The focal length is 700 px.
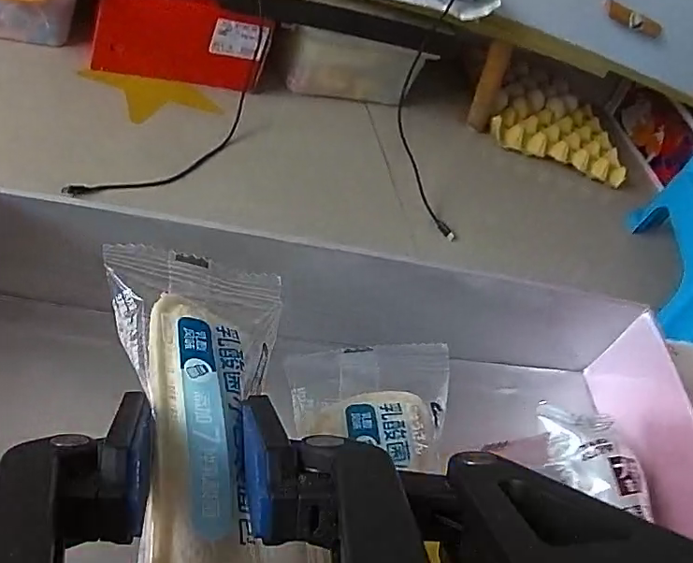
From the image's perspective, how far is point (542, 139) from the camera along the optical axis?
109.6 cm

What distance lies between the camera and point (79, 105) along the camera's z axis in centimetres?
77.1

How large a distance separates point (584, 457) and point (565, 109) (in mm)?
1083

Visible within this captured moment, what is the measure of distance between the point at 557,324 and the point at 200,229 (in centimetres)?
14.4

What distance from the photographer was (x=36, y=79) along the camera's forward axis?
77.1 cm

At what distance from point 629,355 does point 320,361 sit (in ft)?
0.451

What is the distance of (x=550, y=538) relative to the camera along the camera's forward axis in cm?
8.4

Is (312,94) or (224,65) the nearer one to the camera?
(224,65)

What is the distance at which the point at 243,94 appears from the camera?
2.941 feet

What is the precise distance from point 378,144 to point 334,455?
872mm

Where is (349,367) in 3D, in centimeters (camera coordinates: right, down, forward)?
(0.1, 2.6, 20.9)

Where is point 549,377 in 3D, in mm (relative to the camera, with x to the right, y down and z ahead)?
(85, 39, 278)

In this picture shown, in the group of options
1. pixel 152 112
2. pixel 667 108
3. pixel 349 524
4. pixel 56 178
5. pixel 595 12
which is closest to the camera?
pixel 349 524

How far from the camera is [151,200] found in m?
0.720

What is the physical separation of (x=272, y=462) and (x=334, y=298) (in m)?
0.115

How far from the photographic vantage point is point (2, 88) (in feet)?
2.426

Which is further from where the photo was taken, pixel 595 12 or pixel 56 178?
pixel 595 12

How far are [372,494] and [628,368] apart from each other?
0.694 feet

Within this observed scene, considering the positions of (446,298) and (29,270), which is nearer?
(29,270)

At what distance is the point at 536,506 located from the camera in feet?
0.290

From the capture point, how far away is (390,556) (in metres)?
0.072

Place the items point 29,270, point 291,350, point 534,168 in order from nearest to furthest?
point 29,270
point 291,350
point 534,168

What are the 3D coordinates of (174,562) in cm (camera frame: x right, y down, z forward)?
(-3.1, 5.5, 12.4)
